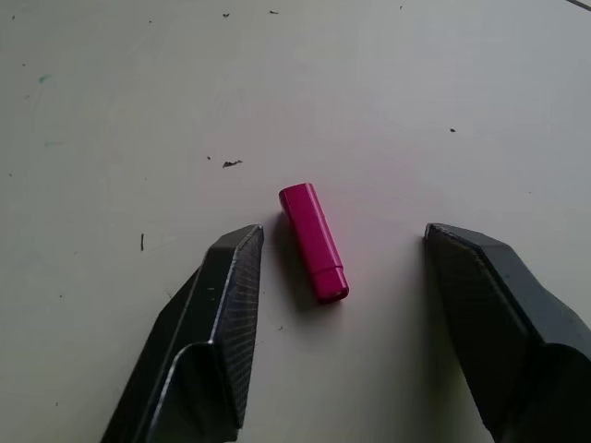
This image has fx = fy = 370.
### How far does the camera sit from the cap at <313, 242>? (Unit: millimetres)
92 millimetres.

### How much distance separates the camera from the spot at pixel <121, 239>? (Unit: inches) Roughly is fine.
4 inches.

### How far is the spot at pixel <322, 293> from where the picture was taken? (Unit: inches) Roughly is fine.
3 inches.

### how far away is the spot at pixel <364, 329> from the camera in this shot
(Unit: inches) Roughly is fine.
4 inches.

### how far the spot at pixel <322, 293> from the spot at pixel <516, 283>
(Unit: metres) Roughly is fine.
0.04 metres.

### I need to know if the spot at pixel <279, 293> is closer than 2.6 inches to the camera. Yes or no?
No.

